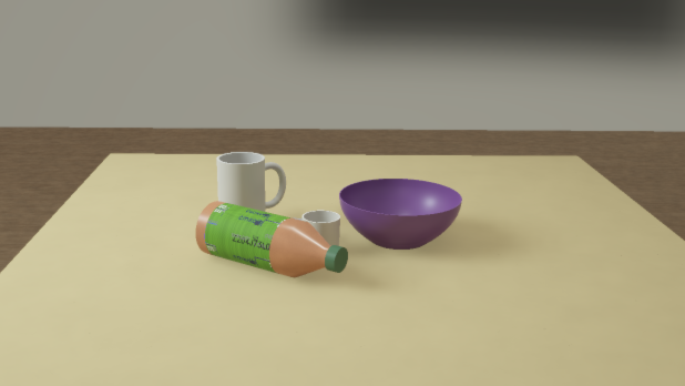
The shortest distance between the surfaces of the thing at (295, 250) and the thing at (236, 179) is 4.5 cm.
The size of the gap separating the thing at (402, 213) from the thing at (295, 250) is 6.9 cm.
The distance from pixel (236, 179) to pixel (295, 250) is 19.6 cm.
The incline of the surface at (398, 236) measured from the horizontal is 53 degrees.
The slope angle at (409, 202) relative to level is 55 degrees.
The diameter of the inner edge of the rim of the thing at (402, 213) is 15.9 cm.
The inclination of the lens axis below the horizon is 17 degrees.
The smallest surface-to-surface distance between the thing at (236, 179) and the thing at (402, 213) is 9.5 cm.
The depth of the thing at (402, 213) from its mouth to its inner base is 5.6 cm.
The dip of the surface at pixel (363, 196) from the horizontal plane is 65 degrees.
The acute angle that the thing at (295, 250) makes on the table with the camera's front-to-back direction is 58 degrees.
